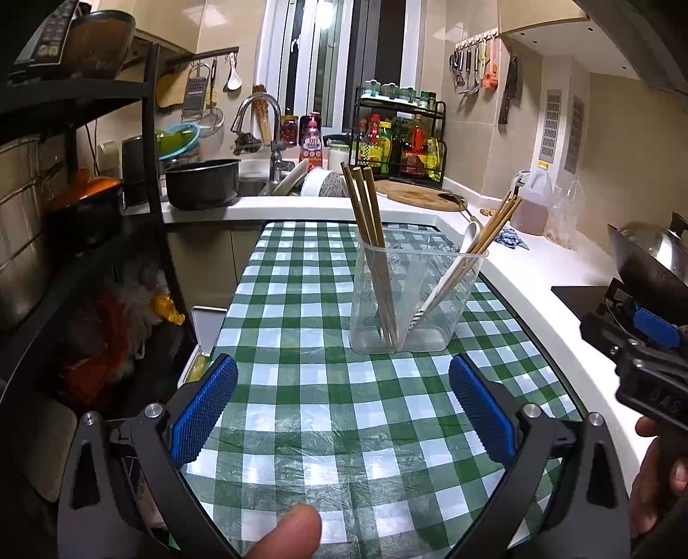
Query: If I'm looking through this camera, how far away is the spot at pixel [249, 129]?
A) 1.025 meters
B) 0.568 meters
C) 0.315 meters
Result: A) 1.025 meters
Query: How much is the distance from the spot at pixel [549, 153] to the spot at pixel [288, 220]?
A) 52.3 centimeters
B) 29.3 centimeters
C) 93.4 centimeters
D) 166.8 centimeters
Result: C) 93.4 centimeters
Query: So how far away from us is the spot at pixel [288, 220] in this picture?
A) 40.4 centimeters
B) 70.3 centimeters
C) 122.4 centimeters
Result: B) 70.3 centimeters
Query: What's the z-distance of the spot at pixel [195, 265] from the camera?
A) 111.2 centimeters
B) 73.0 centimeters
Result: B) 73.0 centimeters
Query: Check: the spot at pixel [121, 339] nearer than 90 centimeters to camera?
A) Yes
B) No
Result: A) Yes
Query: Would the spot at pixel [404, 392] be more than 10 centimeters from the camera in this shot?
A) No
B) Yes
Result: B) Yes
